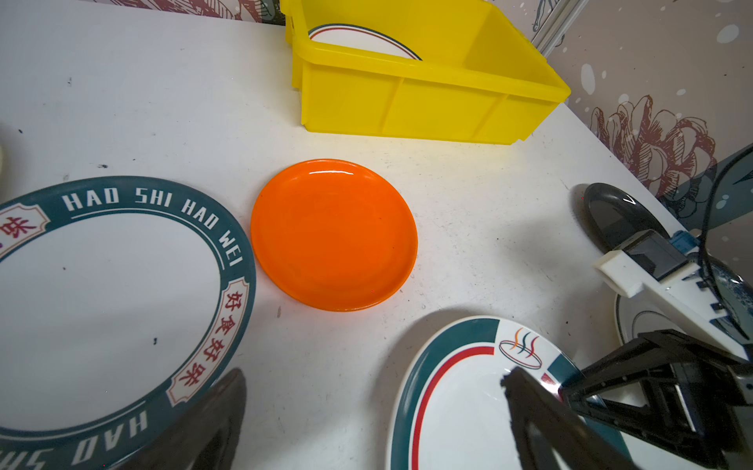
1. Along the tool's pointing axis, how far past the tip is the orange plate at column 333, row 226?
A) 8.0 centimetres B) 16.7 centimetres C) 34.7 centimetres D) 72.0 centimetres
B) 16.7 centimetres
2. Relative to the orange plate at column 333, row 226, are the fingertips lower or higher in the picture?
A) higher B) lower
B) lower
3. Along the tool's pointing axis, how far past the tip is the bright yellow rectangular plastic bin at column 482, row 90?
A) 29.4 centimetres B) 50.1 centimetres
A) 29.4 centimetres
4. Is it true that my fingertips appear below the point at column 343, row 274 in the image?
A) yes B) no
A) yes
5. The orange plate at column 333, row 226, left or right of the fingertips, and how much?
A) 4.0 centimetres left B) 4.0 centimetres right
A) 4.0 centimetres left
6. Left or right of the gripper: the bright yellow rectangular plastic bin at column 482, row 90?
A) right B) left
A) right
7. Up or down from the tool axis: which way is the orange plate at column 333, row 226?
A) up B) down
B) down
